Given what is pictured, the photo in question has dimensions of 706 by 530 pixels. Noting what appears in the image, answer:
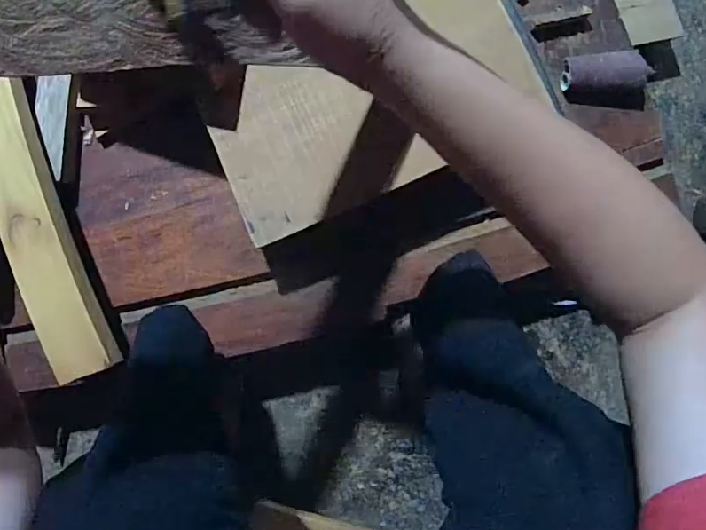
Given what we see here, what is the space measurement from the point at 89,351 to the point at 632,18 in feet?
2.341

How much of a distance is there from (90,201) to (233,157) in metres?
0.174

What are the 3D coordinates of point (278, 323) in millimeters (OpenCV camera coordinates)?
(-71, 57, 524)

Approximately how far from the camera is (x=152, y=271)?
1.700 ft

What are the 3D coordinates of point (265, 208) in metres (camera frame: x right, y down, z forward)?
(-0.075, -0.048, 0.464)

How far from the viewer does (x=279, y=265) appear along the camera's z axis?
535mm

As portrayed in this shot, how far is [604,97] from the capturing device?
1.774 ft

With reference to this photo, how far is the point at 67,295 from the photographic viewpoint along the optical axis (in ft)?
1.439

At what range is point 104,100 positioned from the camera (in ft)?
1.651

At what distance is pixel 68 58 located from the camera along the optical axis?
0.606 ft

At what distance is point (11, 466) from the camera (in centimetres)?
23.8

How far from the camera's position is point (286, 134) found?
1.518 feet

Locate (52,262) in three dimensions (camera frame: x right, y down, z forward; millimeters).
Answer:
(-268, 6, 437)

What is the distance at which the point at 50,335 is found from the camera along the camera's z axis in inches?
17.43
